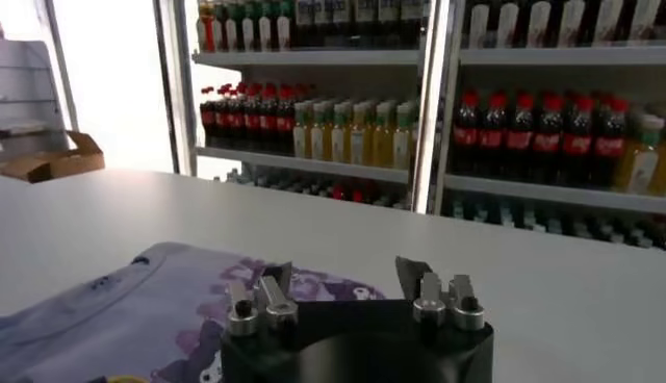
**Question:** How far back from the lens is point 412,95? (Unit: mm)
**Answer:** The camera is 1347 mm from point 412,95.

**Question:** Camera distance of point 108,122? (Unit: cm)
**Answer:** Approximately 255.1 cm.

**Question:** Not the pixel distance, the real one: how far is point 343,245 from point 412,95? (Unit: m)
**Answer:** Close to 1.023 m.

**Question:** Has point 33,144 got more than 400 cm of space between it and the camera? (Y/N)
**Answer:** N

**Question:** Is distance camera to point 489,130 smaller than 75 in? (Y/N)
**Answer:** Y

